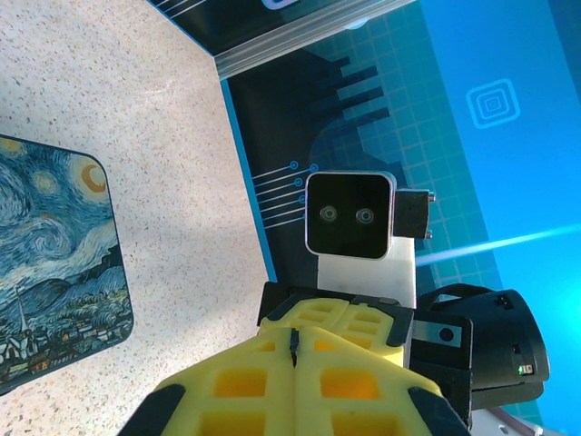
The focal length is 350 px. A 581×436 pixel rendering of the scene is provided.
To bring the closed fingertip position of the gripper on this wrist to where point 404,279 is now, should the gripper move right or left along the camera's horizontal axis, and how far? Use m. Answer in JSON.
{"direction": "right", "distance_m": 0.055}

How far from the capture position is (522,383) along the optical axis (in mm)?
207

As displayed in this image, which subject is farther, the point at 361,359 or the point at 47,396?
the point at 47,396

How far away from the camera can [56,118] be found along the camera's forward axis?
1.035ft

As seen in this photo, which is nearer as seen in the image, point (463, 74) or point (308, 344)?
point (308, 344)

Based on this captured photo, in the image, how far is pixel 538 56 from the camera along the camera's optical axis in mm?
606

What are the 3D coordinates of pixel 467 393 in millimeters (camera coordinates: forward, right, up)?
(147, 74, -74)

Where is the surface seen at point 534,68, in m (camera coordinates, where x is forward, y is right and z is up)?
(0.608, 0.424, 0.259)

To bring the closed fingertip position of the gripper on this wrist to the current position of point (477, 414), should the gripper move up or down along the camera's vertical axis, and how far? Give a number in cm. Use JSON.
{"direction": "down", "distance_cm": 11.7}

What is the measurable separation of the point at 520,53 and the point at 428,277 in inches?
16.87

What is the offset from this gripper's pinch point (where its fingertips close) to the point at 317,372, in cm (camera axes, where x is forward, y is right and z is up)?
(-2.5, 0.4, 0.4)

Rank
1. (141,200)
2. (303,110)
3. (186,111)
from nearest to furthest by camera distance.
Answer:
1. (141,200)
2. (186,111)
3. (303,110)

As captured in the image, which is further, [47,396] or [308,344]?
[47,396]

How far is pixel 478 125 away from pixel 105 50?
0.60 m

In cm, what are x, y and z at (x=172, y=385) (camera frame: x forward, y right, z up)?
(6.3, -2.1, -3.0)

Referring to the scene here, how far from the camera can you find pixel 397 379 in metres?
0.07

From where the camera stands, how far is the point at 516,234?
0.62 metres

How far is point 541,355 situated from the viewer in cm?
19.8

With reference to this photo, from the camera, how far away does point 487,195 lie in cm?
63.1

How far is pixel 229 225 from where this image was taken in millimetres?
584

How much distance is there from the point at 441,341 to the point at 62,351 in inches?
7.67

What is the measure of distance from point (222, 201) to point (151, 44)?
0.827 ft

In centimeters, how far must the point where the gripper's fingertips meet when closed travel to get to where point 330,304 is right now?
5.5

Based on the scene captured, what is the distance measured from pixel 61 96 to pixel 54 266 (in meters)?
0.21

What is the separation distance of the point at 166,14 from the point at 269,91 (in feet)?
0.80

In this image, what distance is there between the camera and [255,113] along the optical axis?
0.76 meters

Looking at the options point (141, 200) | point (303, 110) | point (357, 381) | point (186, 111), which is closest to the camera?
point (357, 381)
